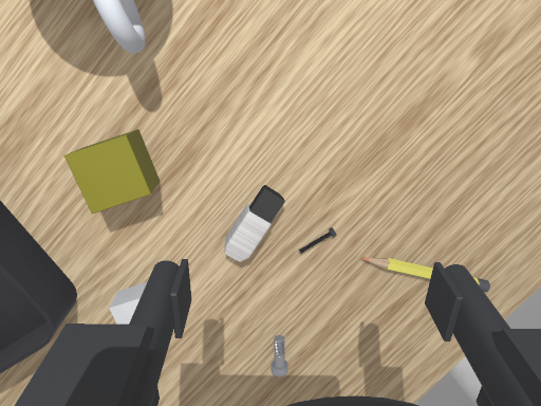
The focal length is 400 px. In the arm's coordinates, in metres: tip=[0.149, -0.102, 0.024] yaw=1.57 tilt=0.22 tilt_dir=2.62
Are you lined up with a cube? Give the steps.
Cube: at (113, 171)
Spot straight below the gripper: (269, 192)
Gap right in the picture ≈ -0.086 m
Gap up in the picture ≈ 0.016 m
Picture right, in the arm's axes = (cos(yaw), sin(yaw)) = (cos(1.57), sin(1.57)) = (0.001, 1.000)
Picture up, in the arm's axes = (-sin(yaw), cos(yaw)) = (-1.000, 0.001)
Move = gap right × picture right + gap up × picture up = -0.086 × (0.001, 1.000) + 0.016 × (-1.000, 0.001) = (-0.016, -0.086) m
Goal = tip + move = (0.149, -0.102) + (-0.016, -0.086) = (0.133, -0.188) m
Distance to move = √((-0.016)² + (-0.086)²) = 0.087 m
Lined up (within 0.02 m)? 0.087 ≥ 0.02, so no
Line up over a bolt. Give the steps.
Bolt: at (318, 240)
Spot straight below the gripper: (269, 192)
Gap right in the picture ≈ 0.036 m
Gap up in the picture ≈ -0.038 m
Picture right, in the arm's axes = (cos(yaw), sin(yaw)) = (cos(1.57), sin(1.57)) = (0.001, 1.000)
Picture up, in the arm's axes = (-sin(yaw), cos(yaw)) = (-1.000, 0.001)
Move = gap right × picture right + gap up × picture up = 0.036 × (0.001, 1.000) + (-0.038) × (-1.000, 0.001) = (0.038, 0.036) m
Goal = tip + move = (0.149, -0.102) + (0.038, 0.036) = (0.187, -0.066) m
Distance to move = √(0.038² + 0.036²) = 0.052 m
Lined up before moving (within 0.02 m)? 0.052 ≥ 0.02, so no
